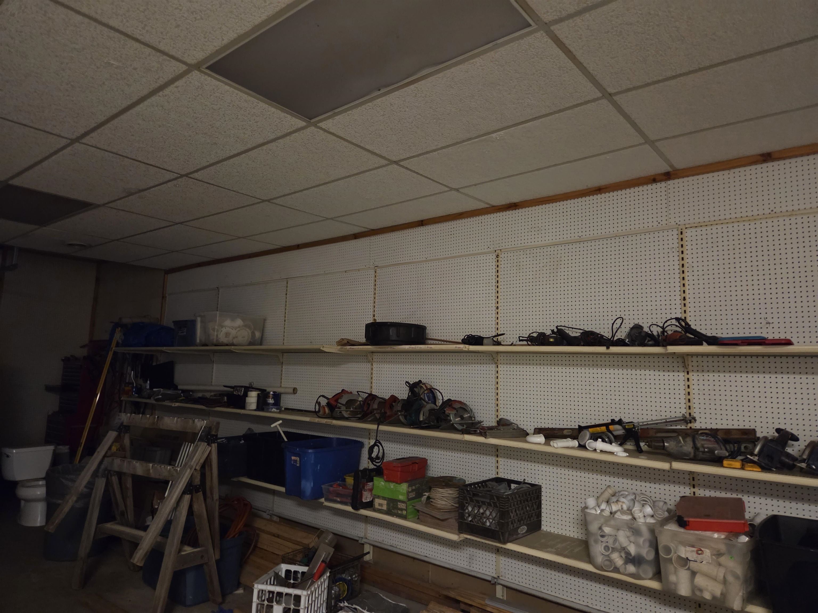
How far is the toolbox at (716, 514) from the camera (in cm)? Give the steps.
Edge pixels: (676, 512), (745, 515)
Real size ≈ 33.3 cm
Apparent size = √((745 - 676)² + (515 - 512)²) = 69 px
Focal length ≈ 540 px
Depth = focal length × real size / apparent size = 540 × 33.3 / 69 = 260.6 cm
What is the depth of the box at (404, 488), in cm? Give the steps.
Edge pixels: (373, 488), (428, 489)
Real size ≈ 40.3 cm
Apparent size = √((428 - 373)² + (489 - 488)²) = 55 px
Depth = focal length × real size / apparent size = 540 × 40.3 / 55 = 395.7 cm
